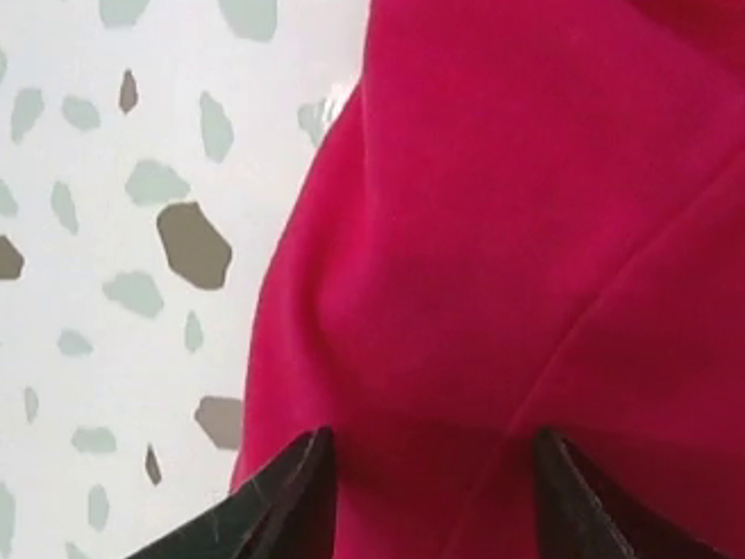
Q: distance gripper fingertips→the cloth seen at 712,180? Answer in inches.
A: 2.4 in
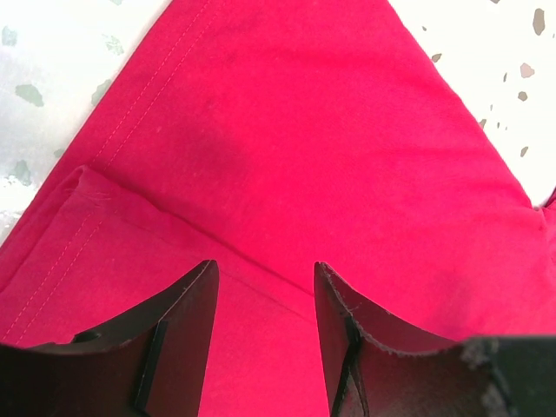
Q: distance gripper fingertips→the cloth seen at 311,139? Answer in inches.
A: 4.2 in
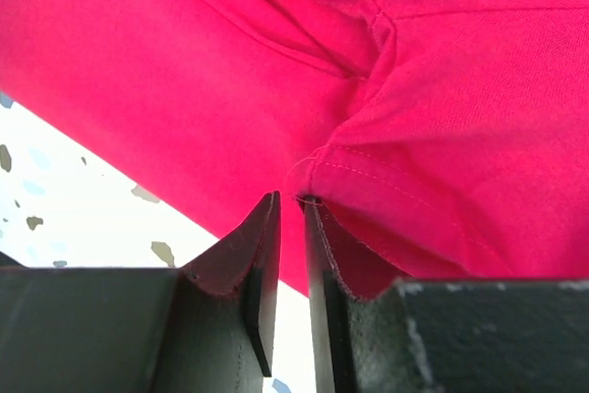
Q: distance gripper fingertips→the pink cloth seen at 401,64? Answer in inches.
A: 2.5 in
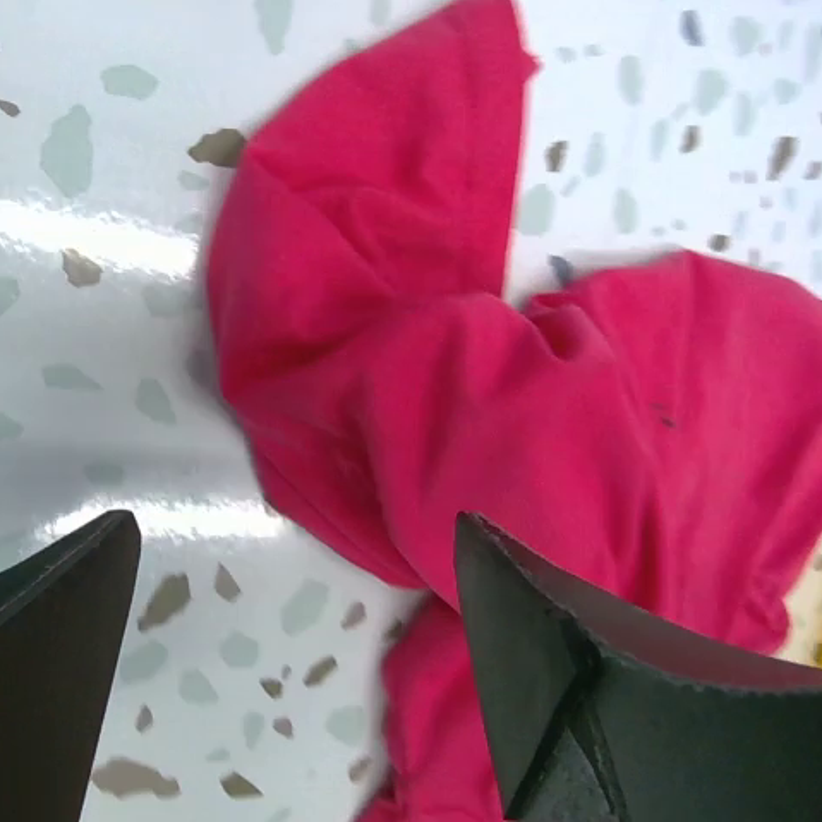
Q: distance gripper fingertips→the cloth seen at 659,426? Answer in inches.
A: 7.5 in
